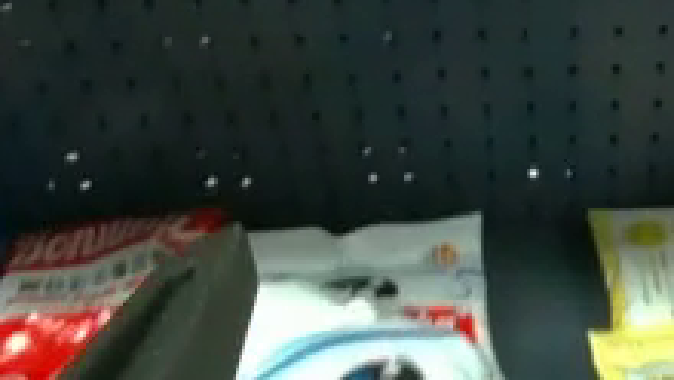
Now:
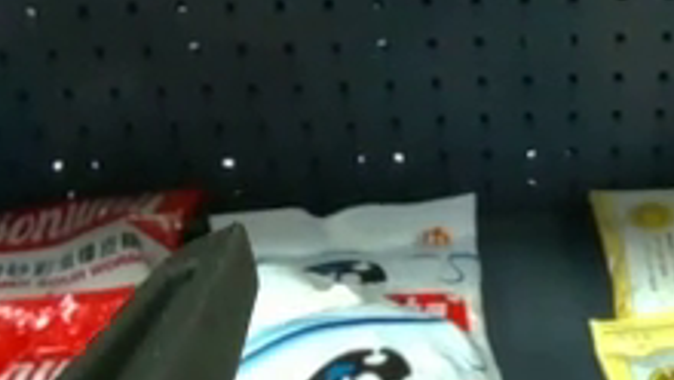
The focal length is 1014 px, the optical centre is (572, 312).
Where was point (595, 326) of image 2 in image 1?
[593, 338]
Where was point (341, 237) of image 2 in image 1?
[356, 254]
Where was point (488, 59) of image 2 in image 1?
[493, 89]
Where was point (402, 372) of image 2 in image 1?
out of view
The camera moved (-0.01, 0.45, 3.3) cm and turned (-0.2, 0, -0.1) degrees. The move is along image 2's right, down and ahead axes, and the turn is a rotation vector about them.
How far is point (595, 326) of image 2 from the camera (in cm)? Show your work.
In image 1: (593, 338)
Lens distortion: small
With the camera's turn undone = (593, 338) rotated by (0.2, 0, 0.1) degrees = (593, 334)
Disparity in y = 334 - 326 = 8 px, too small to triangulate
Estimated depth ≈ 43.8 cm
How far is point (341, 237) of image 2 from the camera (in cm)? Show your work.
In image 1: (356, 254)
Lens distortion: small
With the camera's turn undone = (356, 254) rotated by (0.2, 0, 0.1) degrees = (356, 250)
Disparity in x = 356 - 341 = 15 px
Pixels from centre = 356 - 572 = -216 px
Depth = (focal length * move right - pixels from centre * move ahead) / disparity = (1014 * (-0.01) - (-216) * 3.3) / 15 = (-10.14 - (-712.8)) / 15 = 702.66 / 15 = 46.8 cm
